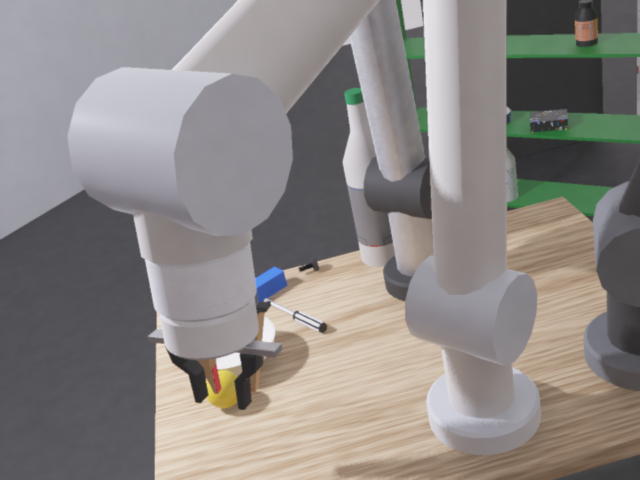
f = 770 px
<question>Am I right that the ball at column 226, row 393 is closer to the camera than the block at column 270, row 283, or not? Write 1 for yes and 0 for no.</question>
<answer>1</answer>
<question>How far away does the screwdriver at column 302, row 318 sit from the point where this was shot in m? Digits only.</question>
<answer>1.20</answer>
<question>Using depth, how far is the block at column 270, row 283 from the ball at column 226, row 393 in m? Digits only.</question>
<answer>0.29</answer>
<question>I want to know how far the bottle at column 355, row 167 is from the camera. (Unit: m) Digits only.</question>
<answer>1.24</answer>
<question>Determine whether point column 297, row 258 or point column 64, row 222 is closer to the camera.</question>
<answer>point column 297, row 258</answer>
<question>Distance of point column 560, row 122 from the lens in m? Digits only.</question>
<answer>1.98</answer>
